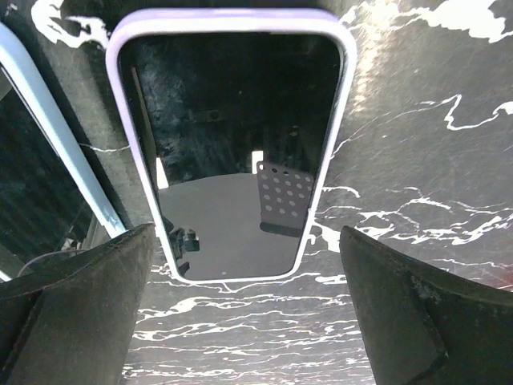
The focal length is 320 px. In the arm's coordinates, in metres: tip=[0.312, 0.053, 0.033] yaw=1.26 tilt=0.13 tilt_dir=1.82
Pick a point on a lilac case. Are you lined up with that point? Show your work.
Lilac case: at (161, 20)
Where the gripper would land: (245, 222)
Offset right in the image ≈ -0.022 m
Offset up in the image ≈ 0.092 m
Image right, in the arm's axes = (cos(yaw), sin(yaw)) = (cos(1.26), sin(1.26)) = (0.306, 0.952)
Image up, in the arm's axes = (-sin(yaw), cos(yaw)) = (-0.952, 0.306)
Move = offset right × image right + offset up × image up = -0.022 × (0.306, 0.952) + 0.092 × (-0.952, 0.306) = (-0.094, 0.007) m
New position = tip + move = (0.312, 0.053) + (-0.094, 0.007) = (0.218, 0.060) m
Distance to move = √((-0.094)² + 0.007²) = 0.094 m
Lined up (within 0.02 m)? 0.094 ≥ 0.02, so no
